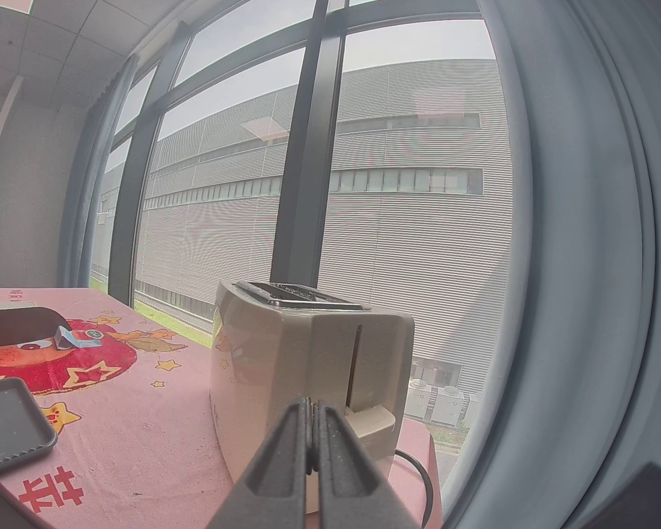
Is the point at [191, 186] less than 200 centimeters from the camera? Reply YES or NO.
YES
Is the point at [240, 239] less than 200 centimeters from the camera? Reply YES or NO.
YES
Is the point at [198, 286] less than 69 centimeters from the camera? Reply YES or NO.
NO
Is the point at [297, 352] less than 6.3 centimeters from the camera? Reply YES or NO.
NO
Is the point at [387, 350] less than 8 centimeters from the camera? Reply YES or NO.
NO
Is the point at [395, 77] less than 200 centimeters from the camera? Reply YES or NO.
YES
